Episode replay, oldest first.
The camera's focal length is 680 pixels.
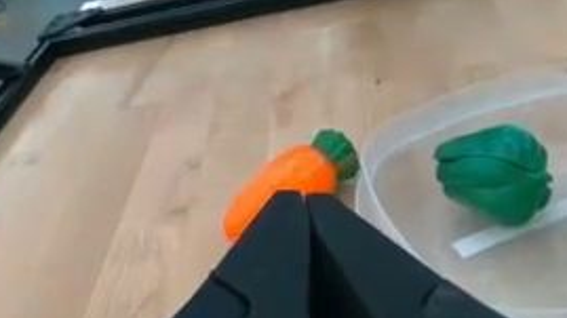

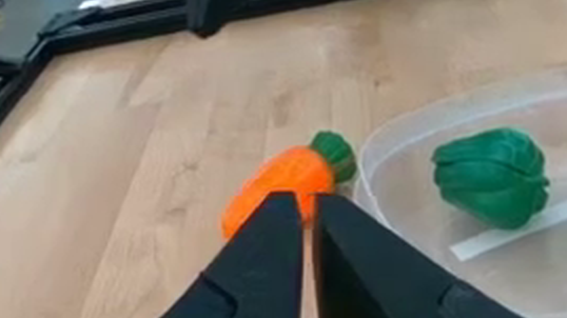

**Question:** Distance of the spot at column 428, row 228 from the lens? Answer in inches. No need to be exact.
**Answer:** 15 inches

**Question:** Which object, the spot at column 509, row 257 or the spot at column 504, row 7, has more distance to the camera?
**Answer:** the spot at column 504, row 7

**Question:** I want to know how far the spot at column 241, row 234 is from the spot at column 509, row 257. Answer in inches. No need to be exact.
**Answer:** 11 inches

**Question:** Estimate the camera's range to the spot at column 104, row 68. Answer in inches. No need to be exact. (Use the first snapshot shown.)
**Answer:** 27 inches

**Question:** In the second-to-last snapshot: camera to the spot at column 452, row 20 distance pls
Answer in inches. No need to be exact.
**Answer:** 23 inches

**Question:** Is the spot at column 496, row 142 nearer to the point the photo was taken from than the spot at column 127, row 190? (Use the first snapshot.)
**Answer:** yes

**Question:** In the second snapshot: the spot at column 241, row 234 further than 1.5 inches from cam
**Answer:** yes

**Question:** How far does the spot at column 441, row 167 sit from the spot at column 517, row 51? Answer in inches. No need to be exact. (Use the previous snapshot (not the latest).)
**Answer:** 8 inches

